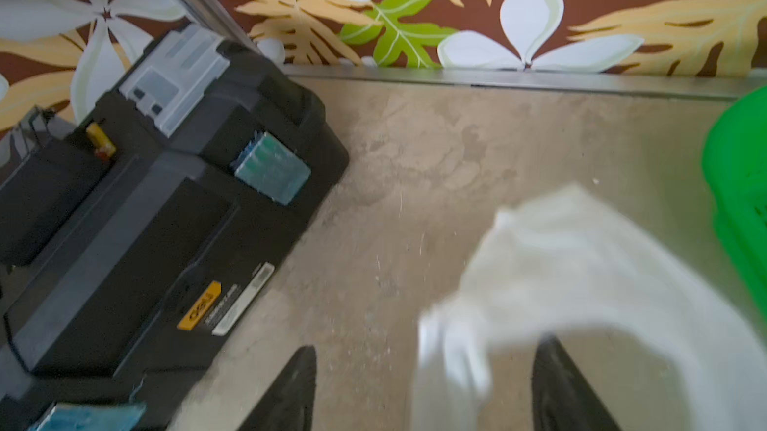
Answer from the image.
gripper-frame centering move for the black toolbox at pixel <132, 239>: left: 20.8 cm, then down: 6.9 cm
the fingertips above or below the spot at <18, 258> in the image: below
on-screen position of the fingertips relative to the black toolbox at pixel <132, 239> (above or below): below
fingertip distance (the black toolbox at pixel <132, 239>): 26.3 cm
